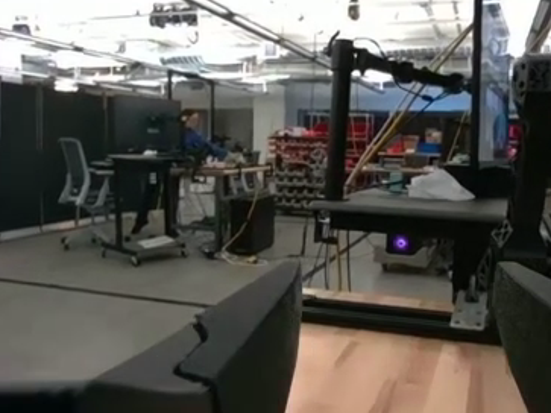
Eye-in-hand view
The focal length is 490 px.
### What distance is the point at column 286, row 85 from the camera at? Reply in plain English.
The estimated depth of the point at column 286, row 85 from the camera is 17.1 ft.

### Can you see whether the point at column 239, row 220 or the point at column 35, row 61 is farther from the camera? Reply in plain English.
Checking the point at column 239, row 220 against the point at column 35, row 61, the farther from the camera turns out to be the point at column 35, row 61.

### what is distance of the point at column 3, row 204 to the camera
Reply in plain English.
Seen from the camera, the point at column 3, row 204 lies at a depth of 14.7 ft.

